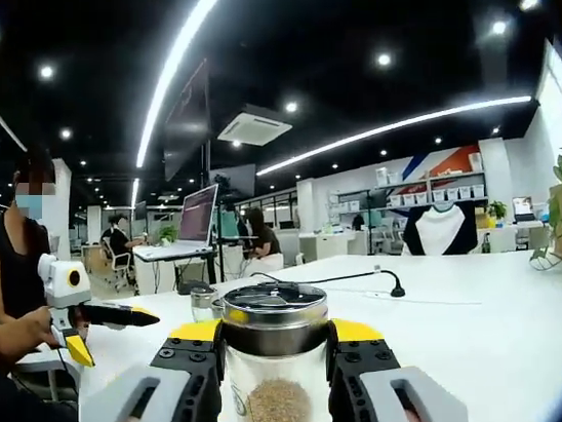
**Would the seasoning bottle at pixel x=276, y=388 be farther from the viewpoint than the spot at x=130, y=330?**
no

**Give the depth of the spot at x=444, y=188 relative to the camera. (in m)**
3.646 metres.

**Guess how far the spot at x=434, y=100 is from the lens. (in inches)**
Estimated at 104.4 inches.

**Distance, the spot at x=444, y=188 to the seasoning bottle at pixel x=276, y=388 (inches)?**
roughly 198.1 inches

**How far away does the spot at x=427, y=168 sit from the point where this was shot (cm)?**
Maybe 423.7 centimetres.

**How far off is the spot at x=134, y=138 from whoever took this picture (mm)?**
Looks like 3301 millimetres.

